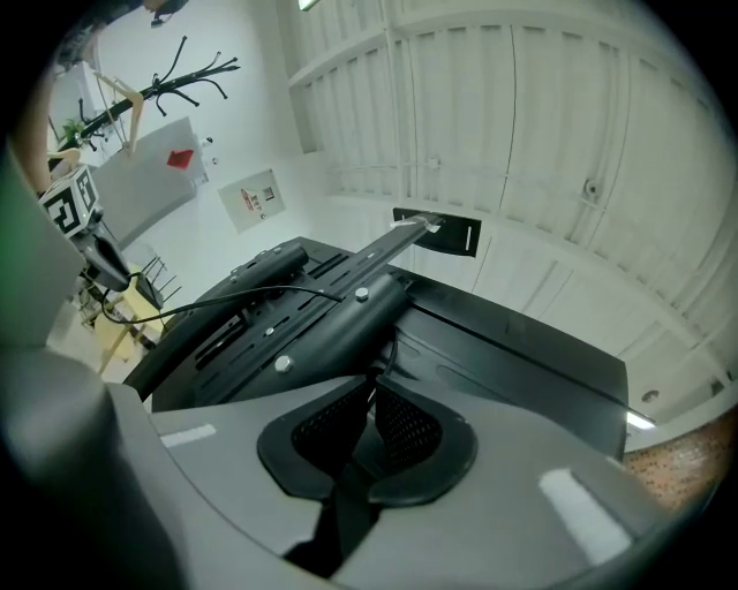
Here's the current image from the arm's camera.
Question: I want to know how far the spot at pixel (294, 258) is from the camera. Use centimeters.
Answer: about 29.3cm

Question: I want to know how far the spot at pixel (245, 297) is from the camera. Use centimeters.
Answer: about 24.4cm

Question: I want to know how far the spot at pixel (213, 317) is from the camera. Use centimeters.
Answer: about 21.4cm

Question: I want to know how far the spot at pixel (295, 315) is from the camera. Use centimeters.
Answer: about 22.2cm

